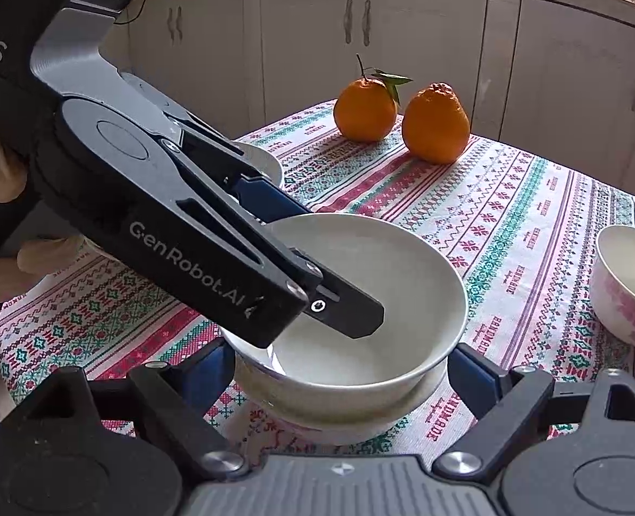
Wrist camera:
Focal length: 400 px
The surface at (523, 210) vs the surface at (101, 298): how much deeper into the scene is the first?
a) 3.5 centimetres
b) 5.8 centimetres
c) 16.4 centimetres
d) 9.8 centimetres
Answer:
d) 9.8 centimetres
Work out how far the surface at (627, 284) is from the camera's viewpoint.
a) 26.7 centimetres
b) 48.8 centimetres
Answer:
a) 26.7 centimetres
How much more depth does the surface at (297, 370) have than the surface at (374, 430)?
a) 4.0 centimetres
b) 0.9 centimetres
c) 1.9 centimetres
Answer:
a) 4.0 centimetres
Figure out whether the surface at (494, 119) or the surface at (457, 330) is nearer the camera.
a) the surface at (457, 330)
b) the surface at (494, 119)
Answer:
a) the surface at (457, 330)
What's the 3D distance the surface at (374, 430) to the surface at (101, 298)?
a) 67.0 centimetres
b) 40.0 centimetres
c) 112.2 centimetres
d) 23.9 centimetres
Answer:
d) 23.9 centimetres
